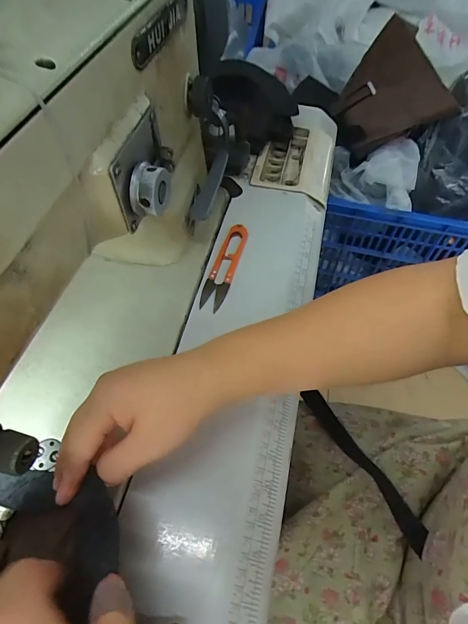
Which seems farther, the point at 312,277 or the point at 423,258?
the point at 423,258

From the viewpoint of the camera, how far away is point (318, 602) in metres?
0.377

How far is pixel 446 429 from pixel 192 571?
0.337 meters

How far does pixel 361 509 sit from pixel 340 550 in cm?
4.9

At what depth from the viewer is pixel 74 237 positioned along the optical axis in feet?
0.795

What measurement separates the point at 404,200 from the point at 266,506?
0.582 m

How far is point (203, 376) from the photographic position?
0.247 meters

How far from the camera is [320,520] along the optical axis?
1.319 feet

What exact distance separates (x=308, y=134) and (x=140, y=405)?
0.461 m

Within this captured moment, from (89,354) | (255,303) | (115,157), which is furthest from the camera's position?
(255,303)

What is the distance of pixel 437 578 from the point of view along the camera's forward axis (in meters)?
0.287

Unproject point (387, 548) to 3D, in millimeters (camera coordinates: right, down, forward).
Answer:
(155, 238, 370)

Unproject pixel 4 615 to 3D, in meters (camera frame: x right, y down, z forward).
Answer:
(-0.088, 0.117, 0.141)

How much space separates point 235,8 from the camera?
127.4 centimetres

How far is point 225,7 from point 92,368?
0.375 m

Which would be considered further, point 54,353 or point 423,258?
point 423,258

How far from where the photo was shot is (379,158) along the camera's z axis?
0.623m

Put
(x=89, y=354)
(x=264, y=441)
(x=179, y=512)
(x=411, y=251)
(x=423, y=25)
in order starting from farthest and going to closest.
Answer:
(x=423, y=25)
(x=411, y=251)
(x=89, y=354)
(x=264, y=441)
(x=179, y=512)

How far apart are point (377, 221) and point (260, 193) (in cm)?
30.1

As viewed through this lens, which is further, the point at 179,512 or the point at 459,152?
the point at 459,152

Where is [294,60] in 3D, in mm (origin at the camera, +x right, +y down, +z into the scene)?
(123, -510, 743)

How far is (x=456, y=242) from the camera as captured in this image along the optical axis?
67.5 centimetres

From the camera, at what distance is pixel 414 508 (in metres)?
0.382
